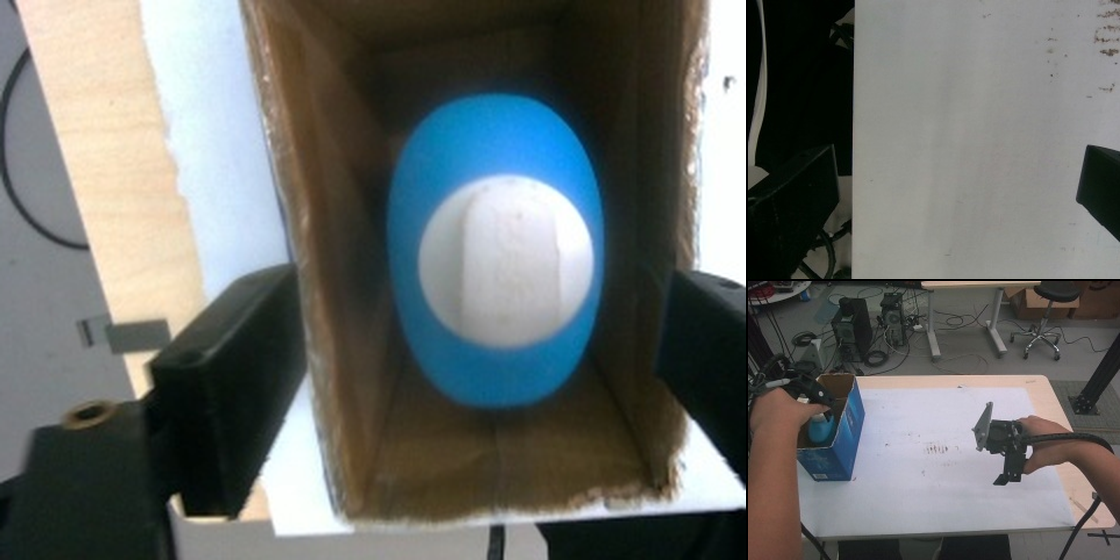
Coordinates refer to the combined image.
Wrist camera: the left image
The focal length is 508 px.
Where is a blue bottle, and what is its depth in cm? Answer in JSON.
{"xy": [494, 141], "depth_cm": 9.6}
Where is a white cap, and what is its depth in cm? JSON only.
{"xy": [506, 279], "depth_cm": 8.9}
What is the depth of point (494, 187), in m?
0.085
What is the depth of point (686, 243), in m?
0.117
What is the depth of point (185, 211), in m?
0.313
